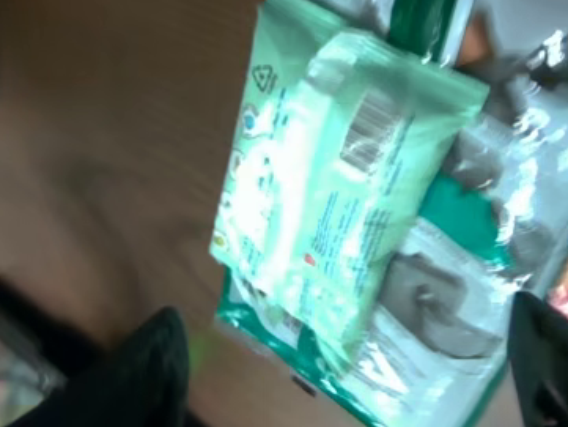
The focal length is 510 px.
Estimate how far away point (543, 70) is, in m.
0.136
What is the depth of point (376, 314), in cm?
20.8
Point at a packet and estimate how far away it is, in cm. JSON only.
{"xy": [356, 114], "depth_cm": 16.1}
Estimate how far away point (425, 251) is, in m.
0.182
